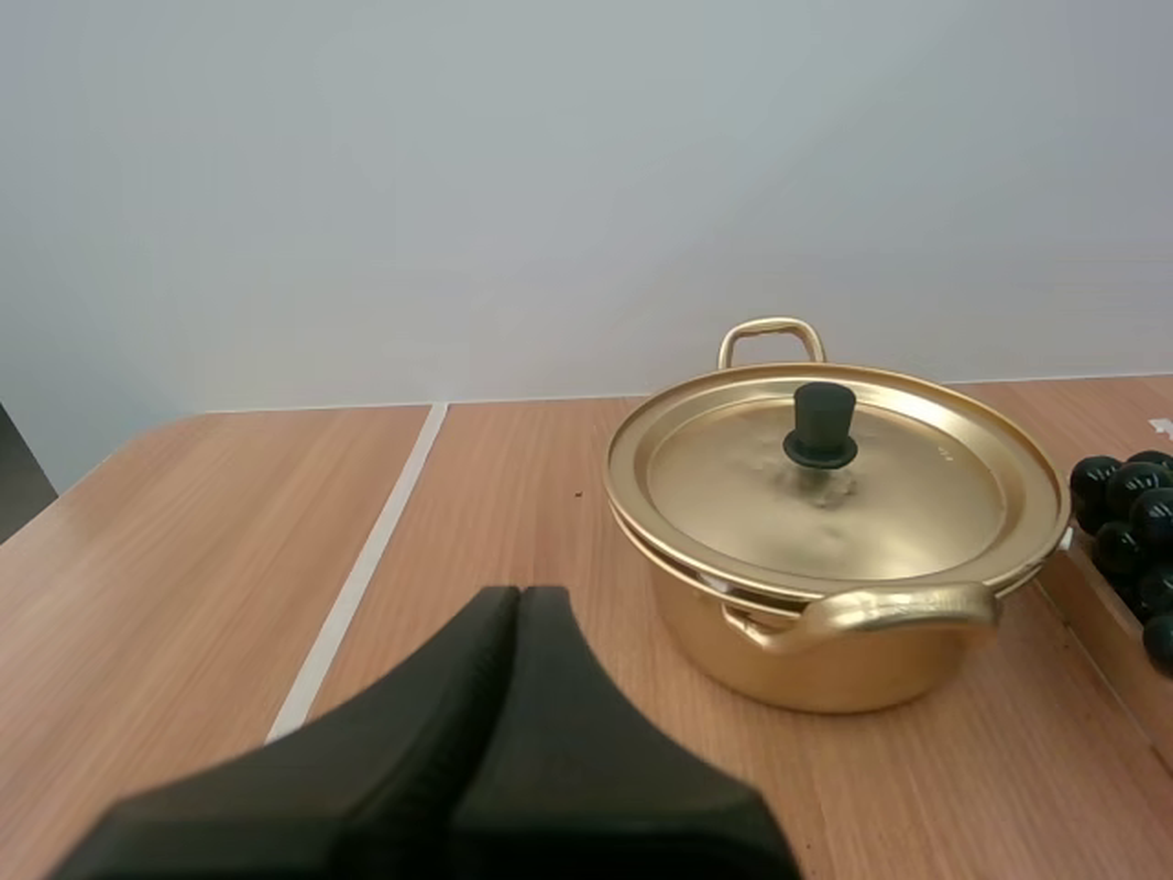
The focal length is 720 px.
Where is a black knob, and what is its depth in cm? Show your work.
Location: (820, 444)
Opposite edges: (821, 382), (821, 468)
Size in the image = 468 − 382 = 86 px
Physical size ≈ 3.3 cm
Distance from the camera = focal length × physical size ÷ size in the image = 720 × 3.3 ÷ 86 = 27.6 cm
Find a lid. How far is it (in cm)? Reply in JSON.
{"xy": [796, 481], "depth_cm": 26.3}
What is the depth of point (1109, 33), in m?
0.373
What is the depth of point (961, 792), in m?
0.234
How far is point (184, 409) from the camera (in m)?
0.523
